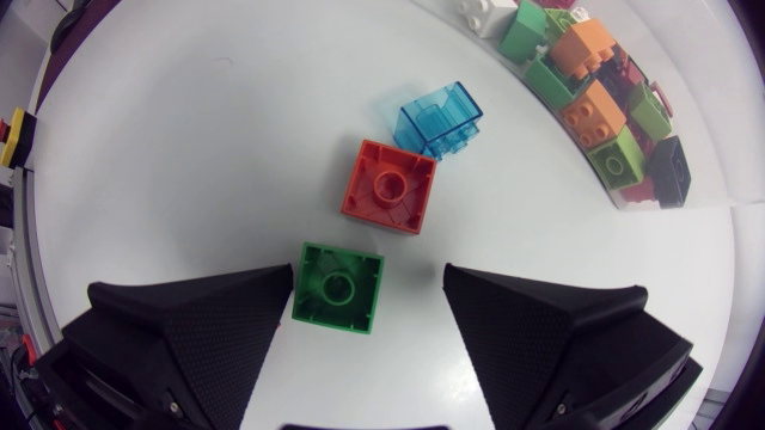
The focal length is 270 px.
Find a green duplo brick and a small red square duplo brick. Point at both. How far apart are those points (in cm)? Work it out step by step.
Green duplo brick: pixel (524, 36), depth ≈ 11.2 cm
Small red square duplo brick: pixel (391, 177), depth ≈ 11.0 cm
Gap across the image ≈ 11.1 cm
Depth gap = 11.2 - 11.0 = 0.2 cm
Straight-line distance = √(gap across the image² + depth gap²) = √(11.1² + 0.2²) = 11.1 cm
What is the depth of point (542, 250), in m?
0.12
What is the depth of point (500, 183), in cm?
13.0
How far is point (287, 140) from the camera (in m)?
0.13
